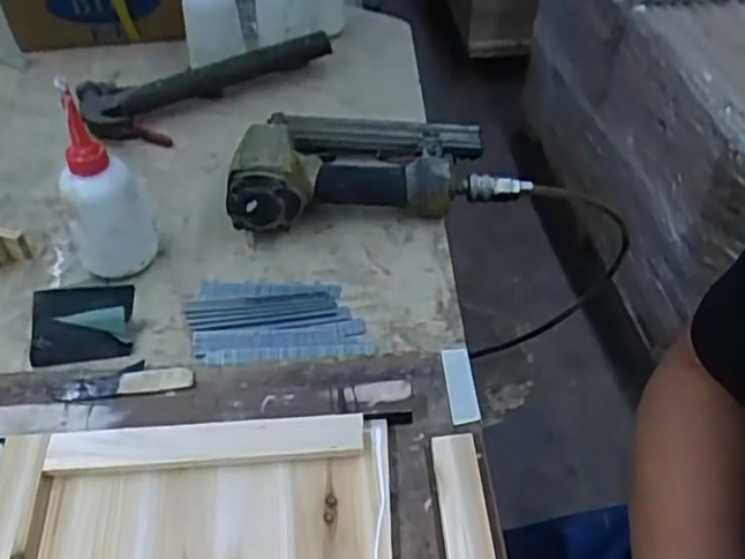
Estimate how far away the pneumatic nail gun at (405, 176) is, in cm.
65.7
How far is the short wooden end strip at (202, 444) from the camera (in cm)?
45.7
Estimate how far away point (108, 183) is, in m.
0.520
